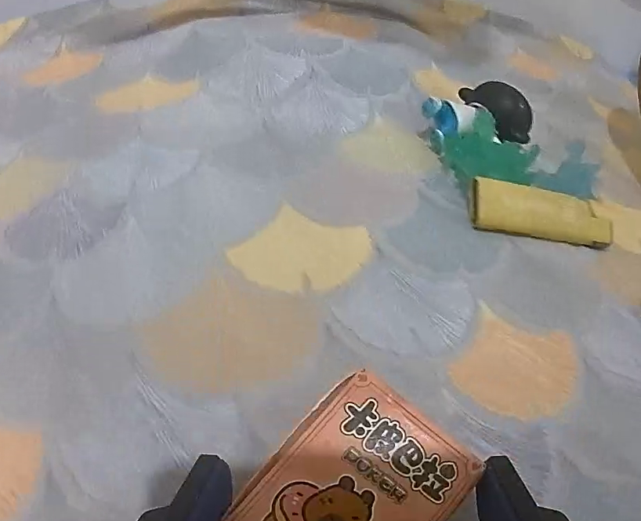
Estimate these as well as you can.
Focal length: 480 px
**Any pink card box in view? Answer yes or no.**
yes

**Give me the depth of the spot at column 68, row 500. Answer in a sentence.**
I'd estimate 108 mm.

